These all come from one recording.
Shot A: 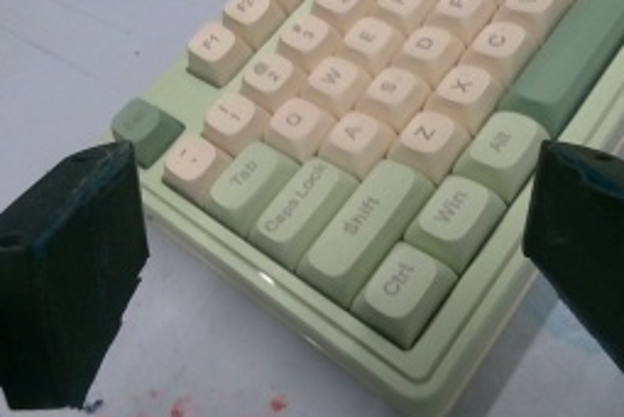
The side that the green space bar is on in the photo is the right.
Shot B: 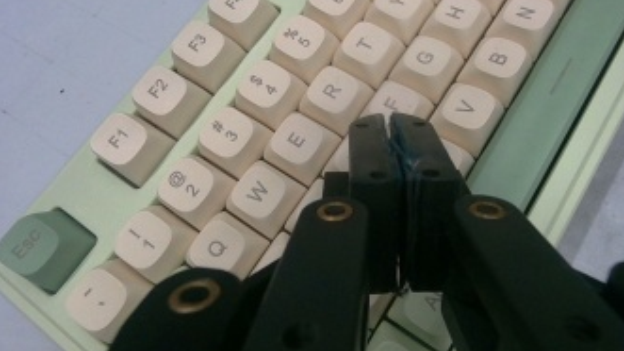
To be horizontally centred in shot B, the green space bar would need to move left.
